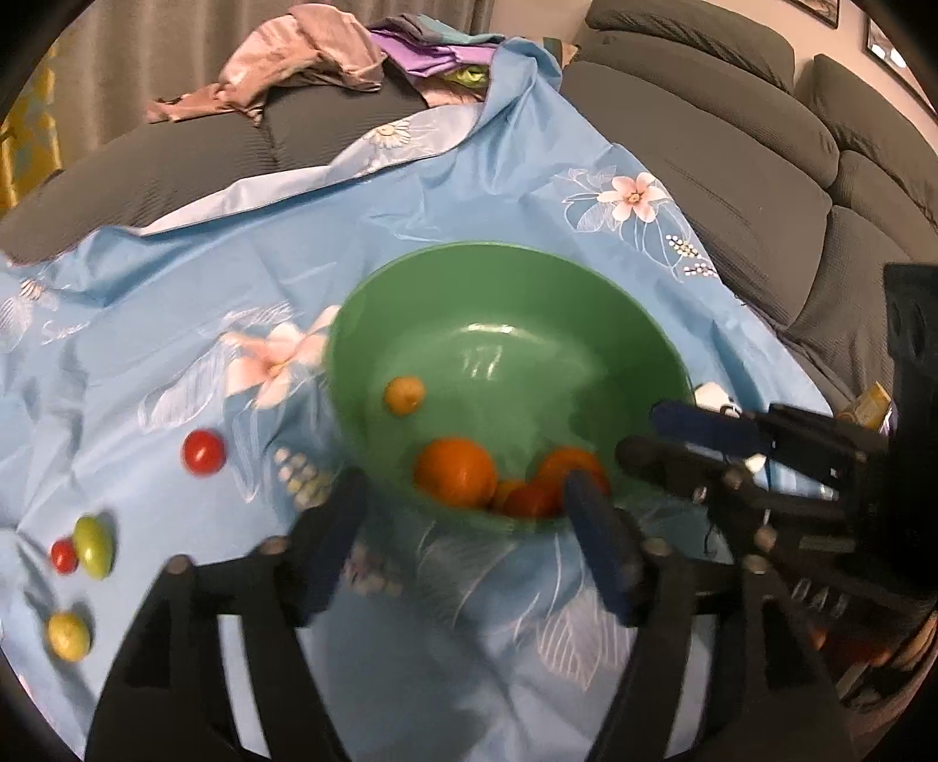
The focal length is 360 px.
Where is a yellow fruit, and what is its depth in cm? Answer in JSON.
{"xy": [405, 393], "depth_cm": 22.9}
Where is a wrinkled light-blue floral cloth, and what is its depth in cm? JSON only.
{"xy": [451, 646], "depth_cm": 14.9}
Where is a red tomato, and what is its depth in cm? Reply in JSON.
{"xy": [203, 448], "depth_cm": 18.0}
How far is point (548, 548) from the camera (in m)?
0.191
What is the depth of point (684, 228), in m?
0.438
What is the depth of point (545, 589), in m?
0.175
